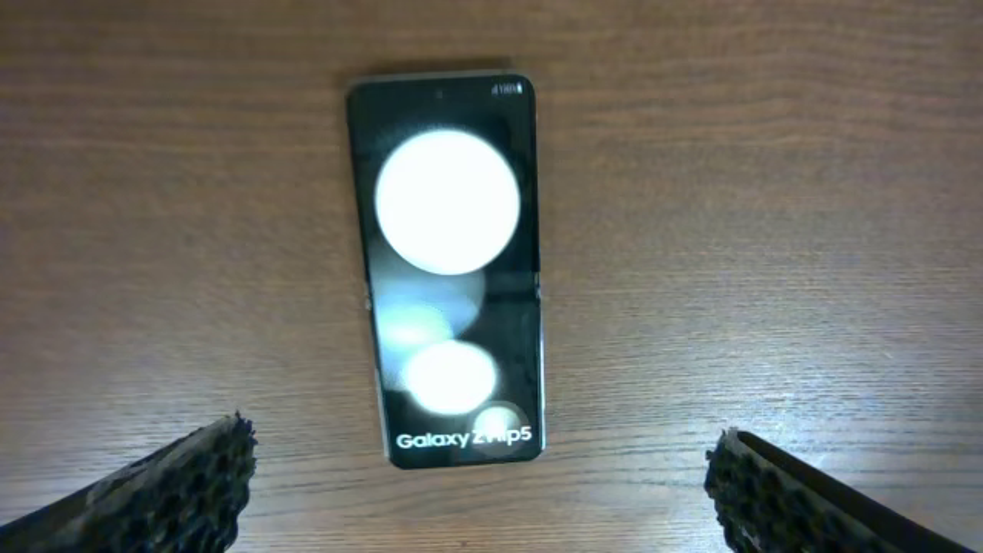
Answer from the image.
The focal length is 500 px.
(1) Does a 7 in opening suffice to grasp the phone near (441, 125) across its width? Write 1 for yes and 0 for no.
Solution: 1
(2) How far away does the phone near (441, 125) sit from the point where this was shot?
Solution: Roughly 7.4 in.
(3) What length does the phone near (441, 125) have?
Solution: Roughly 6.5 in.
